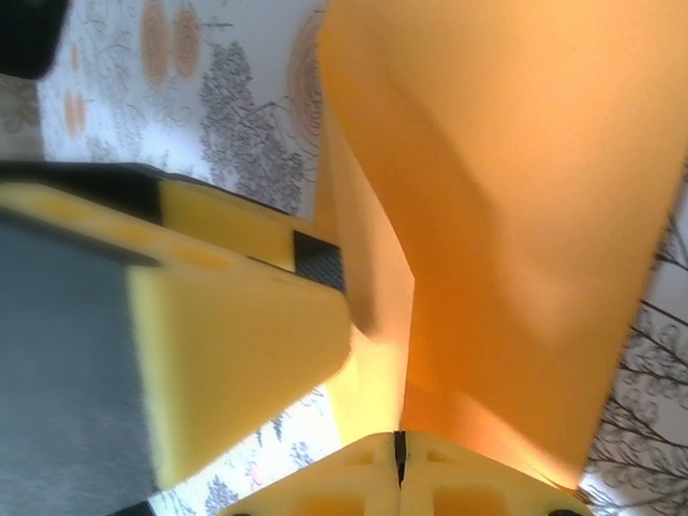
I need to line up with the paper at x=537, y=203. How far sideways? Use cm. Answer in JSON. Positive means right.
{"right_cm": 2.7}
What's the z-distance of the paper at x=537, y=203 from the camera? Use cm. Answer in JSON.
{"result_cm": 9.2}
